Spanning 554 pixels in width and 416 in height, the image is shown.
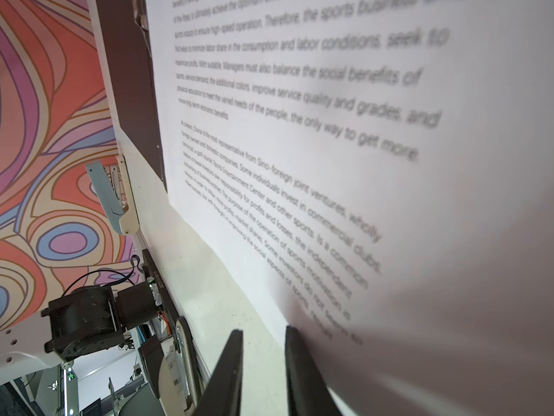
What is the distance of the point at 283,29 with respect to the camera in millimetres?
70

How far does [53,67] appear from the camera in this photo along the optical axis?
438mm

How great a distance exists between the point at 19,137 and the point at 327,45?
664 mm

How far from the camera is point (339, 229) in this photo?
7.5 centimetres

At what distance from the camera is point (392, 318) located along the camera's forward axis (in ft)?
0.229

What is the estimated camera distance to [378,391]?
80 mm

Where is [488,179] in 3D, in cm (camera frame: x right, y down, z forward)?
(3.9, -0.5, 4.6)

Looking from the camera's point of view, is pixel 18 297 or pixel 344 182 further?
pixel 18 297

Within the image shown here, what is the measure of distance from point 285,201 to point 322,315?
0.044m

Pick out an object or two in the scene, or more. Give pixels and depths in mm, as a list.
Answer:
- pale stapler (114, 194): 456 mm

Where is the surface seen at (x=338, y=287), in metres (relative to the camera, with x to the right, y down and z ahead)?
(0.021, 0.025, 0.083)

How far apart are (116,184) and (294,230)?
19.56 inches

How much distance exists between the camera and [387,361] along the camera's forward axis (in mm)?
75

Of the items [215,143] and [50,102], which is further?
[50,102]

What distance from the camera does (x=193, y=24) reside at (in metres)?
0.109

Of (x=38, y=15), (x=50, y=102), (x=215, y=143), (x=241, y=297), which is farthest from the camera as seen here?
(x=50, y=102)

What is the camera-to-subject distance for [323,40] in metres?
0.062

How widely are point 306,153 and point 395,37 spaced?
3.4 centimetres
